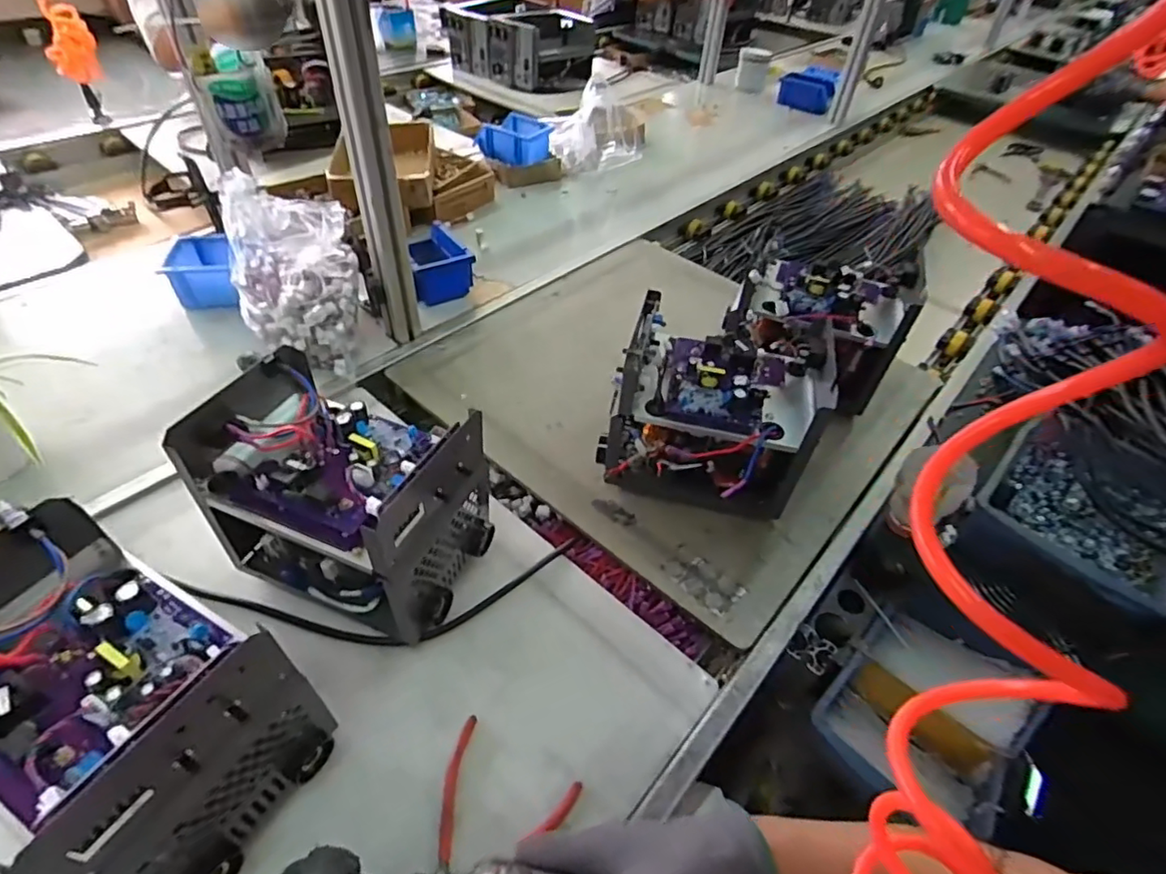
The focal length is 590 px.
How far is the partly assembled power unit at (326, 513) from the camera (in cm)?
55.9
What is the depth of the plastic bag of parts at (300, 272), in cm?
78.3
